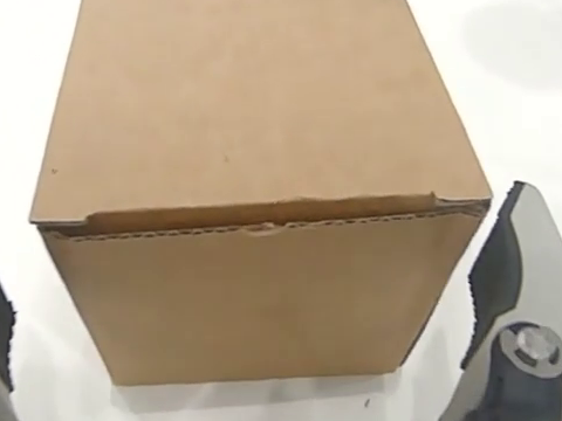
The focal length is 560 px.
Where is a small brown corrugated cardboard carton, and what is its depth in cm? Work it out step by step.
Pixel: (265, 190)
Endpoints: (37, 183), (478, 163)
Span in pixels = √((478 − 37)² + (183 − 163)²) = 441 px
Actual span ≈ 8.0 cm
Distance = focal length × actual span / span in pixels = 560 × 8.0 / 441 = 10.2 cm
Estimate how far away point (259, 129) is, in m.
0.11
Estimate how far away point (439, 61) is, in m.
0.25
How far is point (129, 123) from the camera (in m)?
0.11
